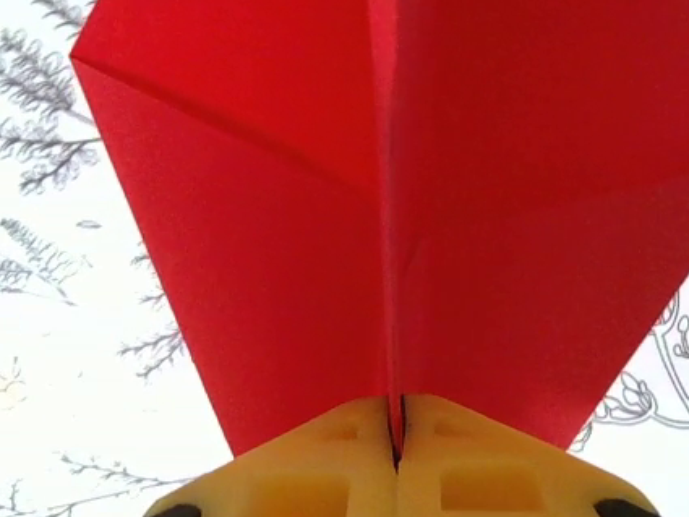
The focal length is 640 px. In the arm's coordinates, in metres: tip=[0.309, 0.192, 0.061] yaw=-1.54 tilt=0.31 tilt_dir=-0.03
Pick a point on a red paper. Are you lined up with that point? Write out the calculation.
Red paper: pixel (320, 111)
Spot straight below the gripper: (387, 319)
Gap right in the image ≈ -0.009 m
Gap up in the image ≈ 0.046 m
Image right, in the arm's axes = (cos(yaw), sin(yaw)) = (cos(-1.54), sin(-1.54)) = (0.031, -1.000)
Image up, in the arm's axes = (-sin(yaw), cos(yaw)) = (1.000, 0.031)
Move = gap right × image right + gap up × image up = -0.009 × (0.031, -1.000) + 0.046 × (1.000, 0.031) = (0.046, 0.010) m
New position = tip + move = (0.309, 0.192) + (0.046, 0.010) = (0.355, 0.202) m
Length of the move = √(0.046² + 0.010²) = 0.047 m
Lined up (within 0.02 m)? 0.047 ≥ 0.02, so no
